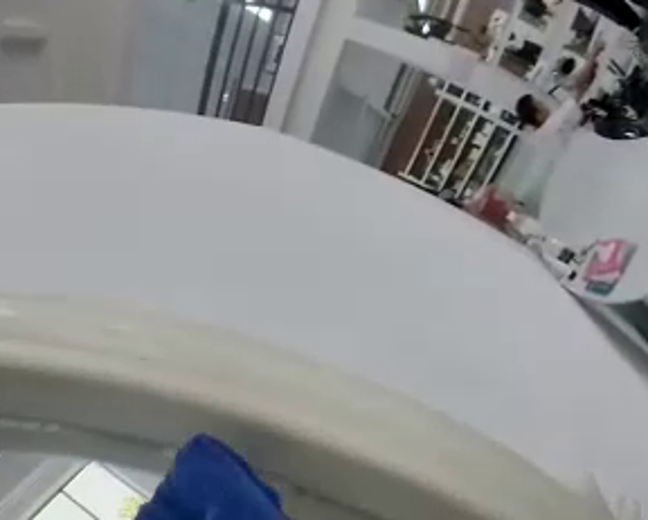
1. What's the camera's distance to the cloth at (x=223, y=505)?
7.7 cm.
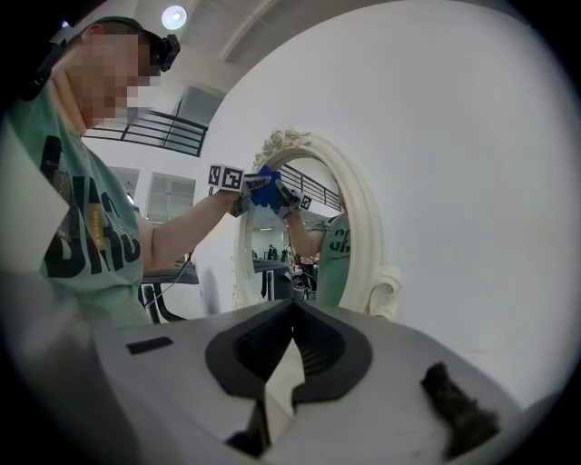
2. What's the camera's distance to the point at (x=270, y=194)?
47.5 cm.
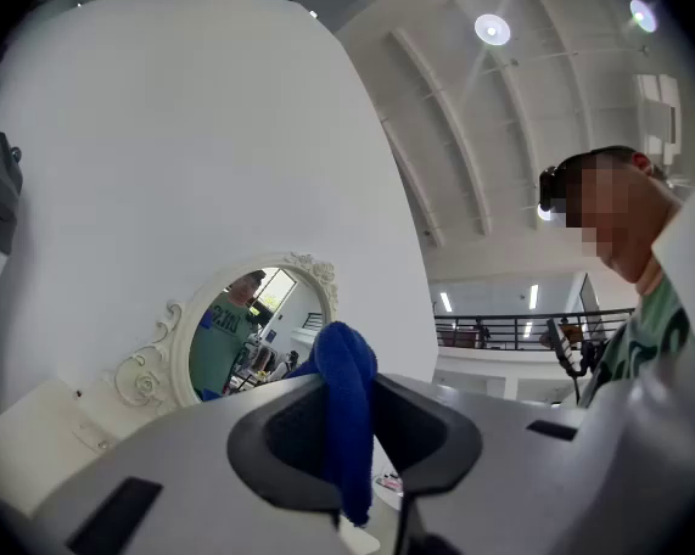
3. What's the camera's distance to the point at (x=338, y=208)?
87.1 cm.
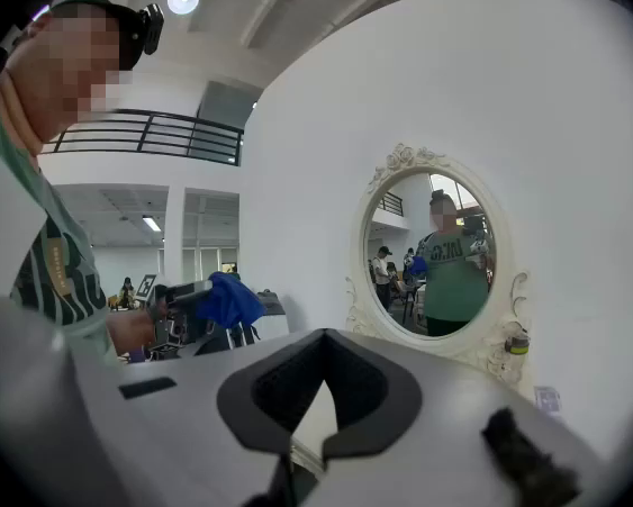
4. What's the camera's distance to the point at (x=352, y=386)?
7.6 cm.
